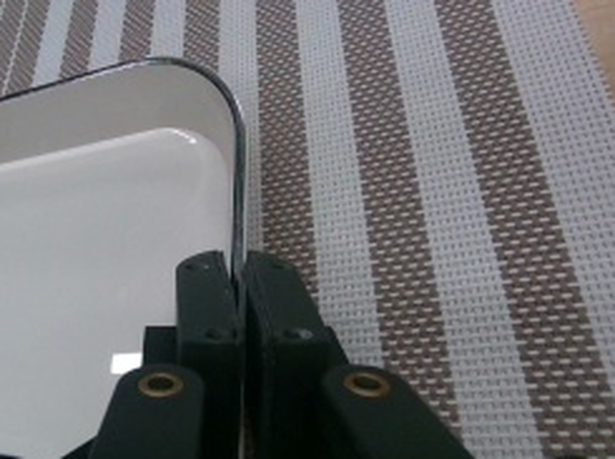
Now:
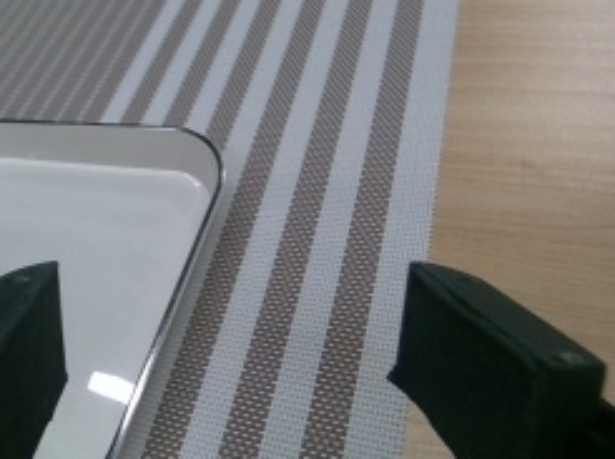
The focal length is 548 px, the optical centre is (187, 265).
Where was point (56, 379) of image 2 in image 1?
on the gripper
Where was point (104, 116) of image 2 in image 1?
[31, 91]
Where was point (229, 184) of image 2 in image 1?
[245, 125]
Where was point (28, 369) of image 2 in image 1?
on the gripper
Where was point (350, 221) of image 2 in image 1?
[463, 121]
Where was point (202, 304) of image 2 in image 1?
hidden
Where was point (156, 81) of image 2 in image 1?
[88, 23]
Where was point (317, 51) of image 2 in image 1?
out of view
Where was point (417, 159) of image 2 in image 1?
out of view
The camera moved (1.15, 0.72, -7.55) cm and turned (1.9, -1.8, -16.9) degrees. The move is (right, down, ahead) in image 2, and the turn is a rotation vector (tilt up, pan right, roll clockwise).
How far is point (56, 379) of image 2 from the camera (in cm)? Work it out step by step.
Match in image 1: it moves with the camera, so can't triangulate
Depth ~ 8.9 cm
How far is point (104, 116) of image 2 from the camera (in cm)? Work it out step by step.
Match in image 1: (31, 91)
Lens distortion: small
With the camera's turn undone = (31, 91) rotated by (-1.9, 1.8, 16.9) degrees = (104, 77)
Disparity in y = 77 - 116 = -39 px
Pixels from centre = 77 - 265 = -188 px
Depth = (focal length * move down - pixels from centre * move ahead) / disparity = (548 * 0.72 - (-188) * (-7.55)) / (-39) = (394.56 - 1419.4) / (-39) = -1024.84 / (-39) = 26.3 cm
